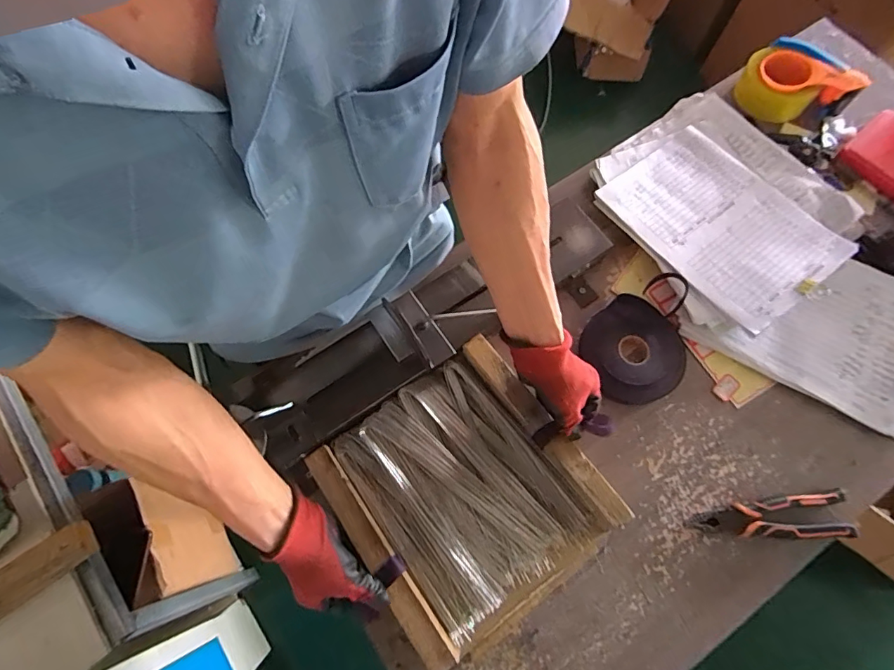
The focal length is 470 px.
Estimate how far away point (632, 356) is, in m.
0.638
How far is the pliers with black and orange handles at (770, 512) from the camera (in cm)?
57.6
